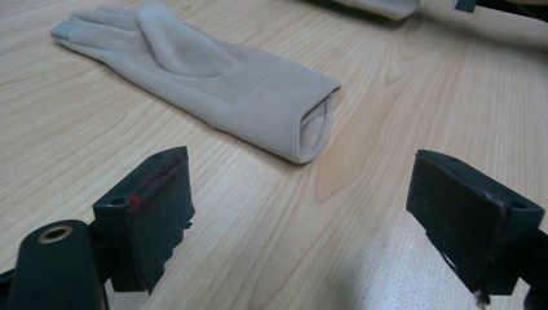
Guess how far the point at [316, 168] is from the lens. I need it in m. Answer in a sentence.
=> Relative to the camera, the point at [316, 168] sits at a depth of 0.156m.
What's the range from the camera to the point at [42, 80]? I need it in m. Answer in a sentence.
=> The distance between the lens and the point at [42, 80] is 0.198m.
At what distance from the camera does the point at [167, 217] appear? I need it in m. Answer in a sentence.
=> The point at [167, 217] is at a depth of 0.080m.
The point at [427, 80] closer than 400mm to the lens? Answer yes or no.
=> yes
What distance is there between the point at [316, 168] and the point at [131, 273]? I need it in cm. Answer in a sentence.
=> The 3D distance between the point at [316, 168] and the point at [131, 273] comes to 10.8cm.
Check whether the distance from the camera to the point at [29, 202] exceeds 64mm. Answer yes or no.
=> yes
